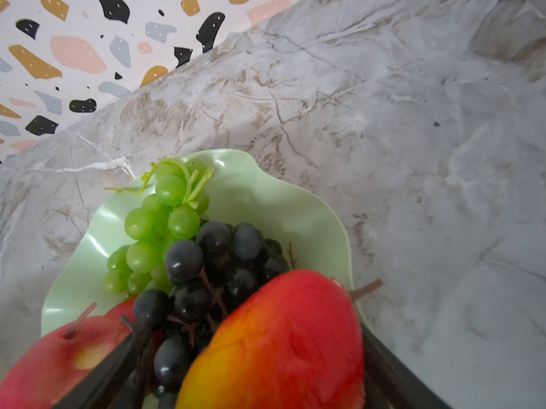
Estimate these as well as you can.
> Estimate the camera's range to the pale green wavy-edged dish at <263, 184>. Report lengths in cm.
approx. 13.7 cm
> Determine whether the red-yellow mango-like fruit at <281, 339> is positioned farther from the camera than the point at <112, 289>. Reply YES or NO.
NO
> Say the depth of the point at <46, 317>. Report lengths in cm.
approx. 15.3 cm
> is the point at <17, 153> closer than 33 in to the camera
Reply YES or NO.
YES
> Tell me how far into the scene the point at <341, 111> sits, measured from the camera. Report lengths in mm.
approx. 211 mm
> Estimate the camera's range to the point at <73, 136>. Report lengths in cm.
approx. 32.9 cm
